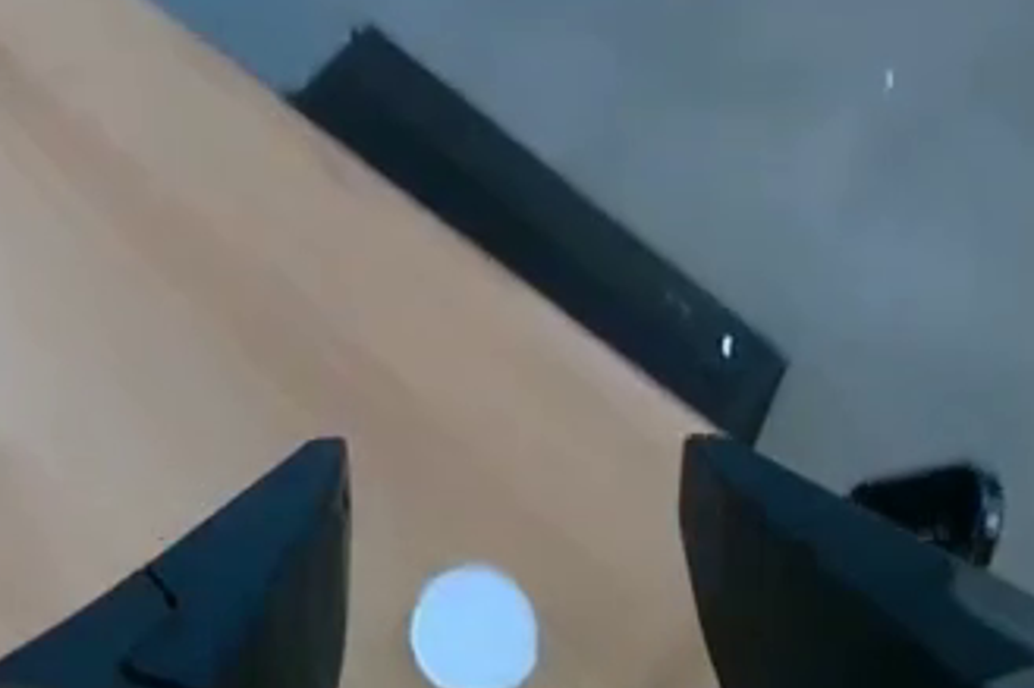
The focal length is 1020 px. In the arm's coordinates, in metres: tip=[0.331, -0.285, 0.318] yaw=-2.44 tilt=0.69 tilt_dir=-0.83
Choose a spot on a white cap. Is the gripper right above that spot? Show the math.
White cap: pixel (473, 633)
Where the gripper would land: (492, 579)
Offset right in the picture ≈ -0.006 m
Offset up in the picture ≈ -0.015 m
Picture right, in the arm's axes = (cos(yaw), sin(yaw)) = (cos(-2.44), sin(-2.44)) = (-0.764, -0.645)
Picture up, in the arm's axes = (-sin(yaw), cos(yaw)) = (0.645, -0.764)
Move = offset right × picture right + offset up × picture up = -0.006 × (-0.764, -0.645) + (-0.015) × (0.645, -0.764) = (-0.005, 0.015) m
Goal = tip + move = (0.331, -0.285) + (-0.005, 0.015) = (0.326, -0.270) m
Length of the move = √((-0.005)² + 0.015²) = 0.016 m
Lined up (within 0.02 m)? 0.016 < 0.02, so yes
